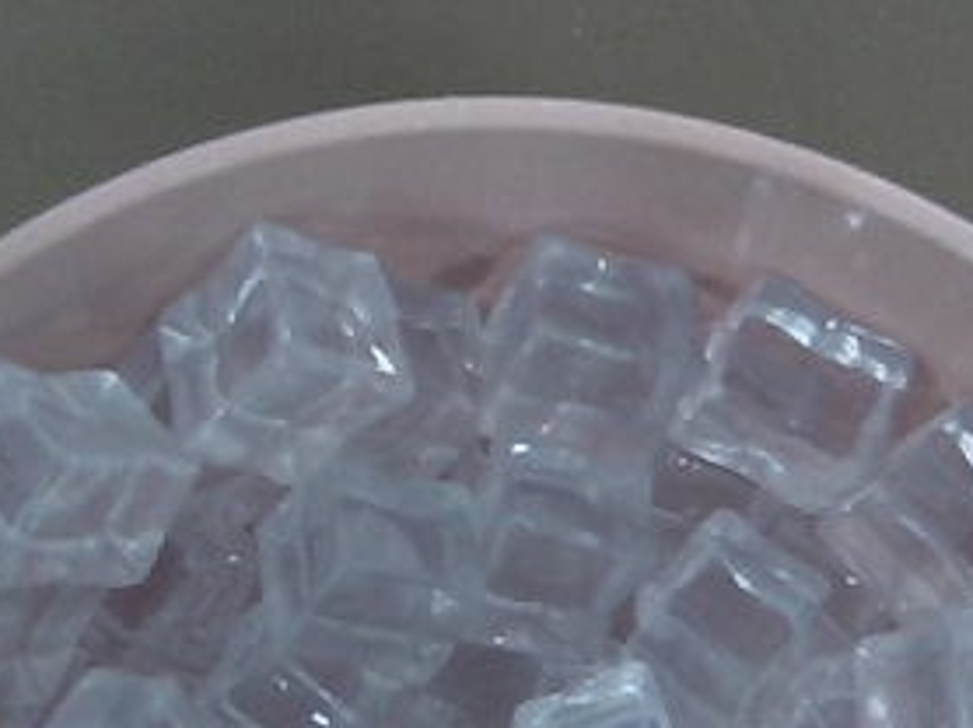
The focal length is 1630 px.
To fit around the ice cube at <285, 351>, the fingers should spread 1.4 in.
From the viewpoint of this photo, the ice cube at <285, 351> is 8.4 in away.
